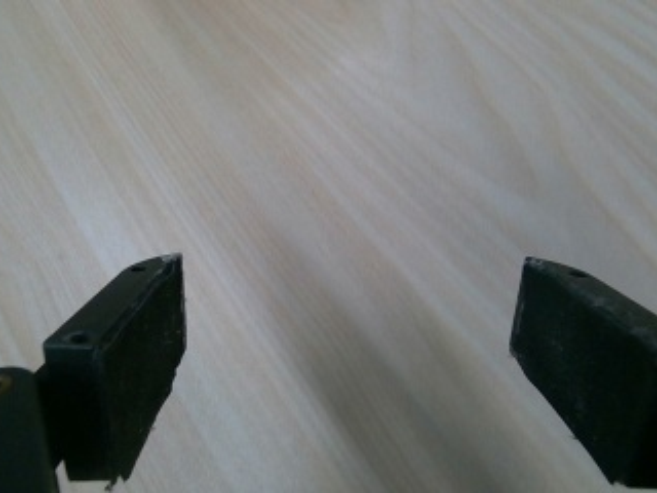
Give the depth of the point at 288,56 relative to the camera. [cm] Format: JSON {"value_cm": 16.6}
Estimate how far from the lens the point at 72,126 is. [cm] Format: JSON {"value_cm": 17.0}
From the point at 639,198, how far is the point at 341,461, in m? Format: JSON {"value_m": 0.122}
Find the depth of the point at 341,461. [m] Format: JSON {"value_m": 0.133}
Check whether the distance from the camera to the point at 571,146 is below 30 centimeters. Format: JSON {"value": true}
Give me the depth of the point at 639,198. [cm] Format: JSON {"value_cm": 14.2}
